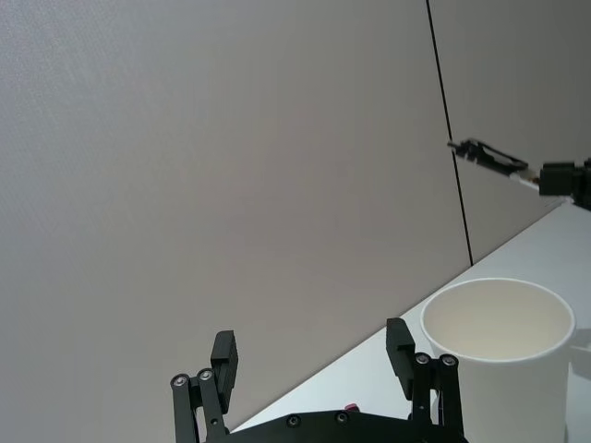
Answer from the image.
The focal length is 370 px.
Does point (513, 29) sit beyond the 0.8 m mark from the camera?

nope

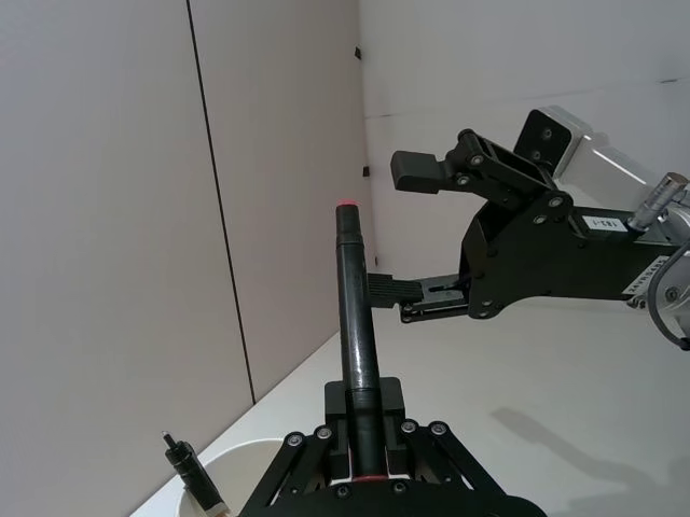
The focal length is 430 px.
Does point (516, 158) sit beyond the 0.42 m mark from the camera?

nope

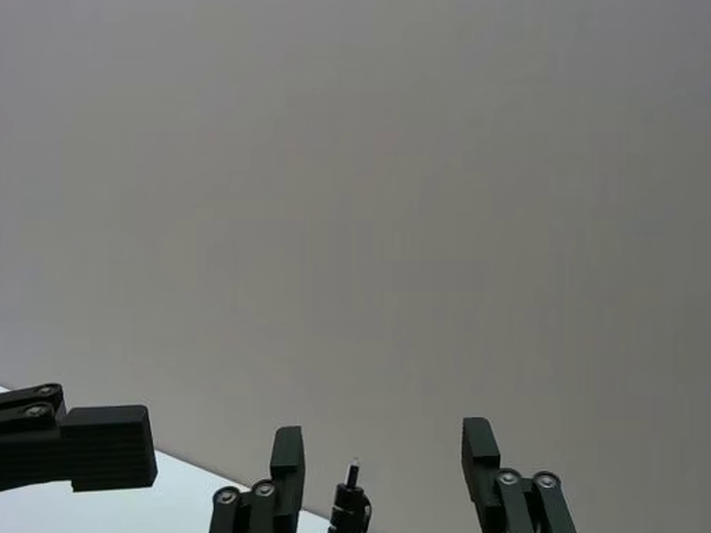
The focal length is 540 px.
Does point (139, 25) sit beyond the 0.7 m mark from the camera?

nope

